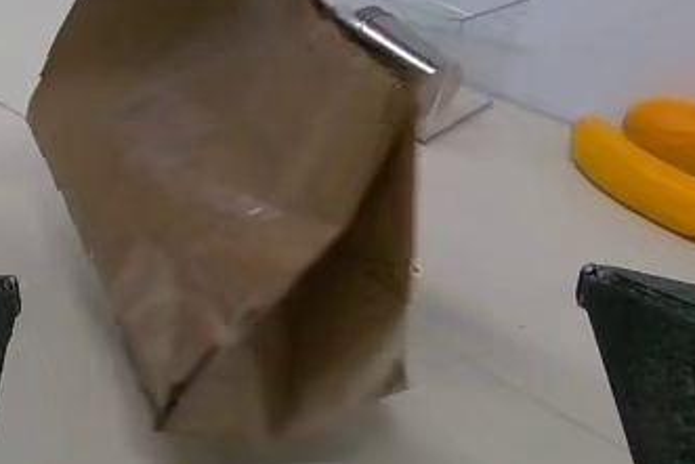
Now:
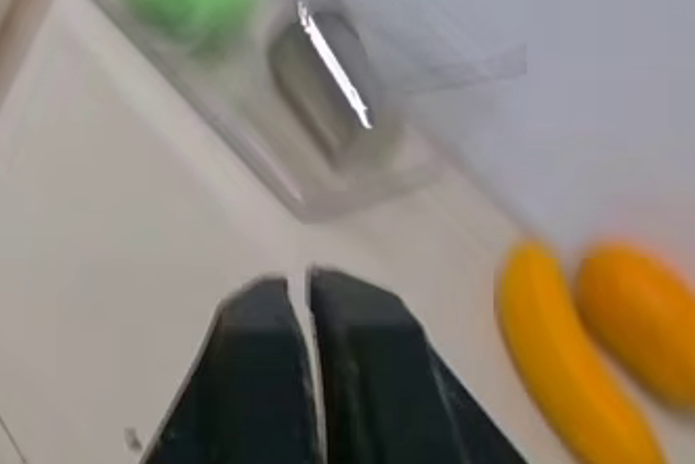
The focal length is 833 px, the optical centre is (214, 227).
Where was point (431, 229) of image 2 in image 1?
[505, 132]
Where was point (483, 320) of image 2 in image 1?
[571, 174]
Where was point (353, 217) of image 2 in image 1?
[448, 135]
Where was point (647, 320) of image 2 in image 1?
[689, 136]
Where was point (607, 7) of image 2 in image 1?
out of view
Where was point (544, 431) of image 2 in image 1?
[650, 224]
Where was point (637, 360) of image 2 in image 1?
[694, 168]
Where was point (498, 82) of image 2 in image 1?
[509, 20]
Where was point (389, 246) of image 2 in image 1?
[482, 147]
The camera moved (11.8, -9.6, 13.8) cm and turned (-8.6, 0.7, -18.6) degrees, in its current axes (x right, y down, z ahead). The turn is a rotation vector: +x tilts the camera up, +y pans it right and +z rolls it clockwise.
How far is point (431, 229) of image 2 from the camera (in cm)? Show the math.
In image 1: (505, 132)
Lens distortion: small
With the camera's turn undone = (505, 132) rotated by (8.6, -0.7, 18.6) degrees = (535, 104)
Parallax in y = 104 - 229 = -125 px
Pixels from centre = 104 - 227 = -123 px
Depth = (focal length · move down - pixels from centre · move ahead) / parallax = (833 · (-9.6) - (-123) · 13.8) / (-125) = (-7996.8 - (-1697.4)) / (-125) = -6299.4 / (-125) = 50.4 cm
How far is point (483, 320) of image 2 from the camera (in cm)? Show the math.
In image 1: (571, 174)
Lens distortion: small
With the camera's turn undone = (571, 174) rotated by (8.6, -0.7, 18.6) degrees = (581, 166)
Parallax in y = 166 - 320 = -154 px
Pixels from centre = 166 - 227 = -61 px
Depth = (focal length · move down - pixels from centre · move ahead) / parallax = (833 · (-9.6) - (-61) · 13.8) / (-154) = (-7996.8 - (-841.8)) / (-154) = -7155 / (-154) = 46.5 cm
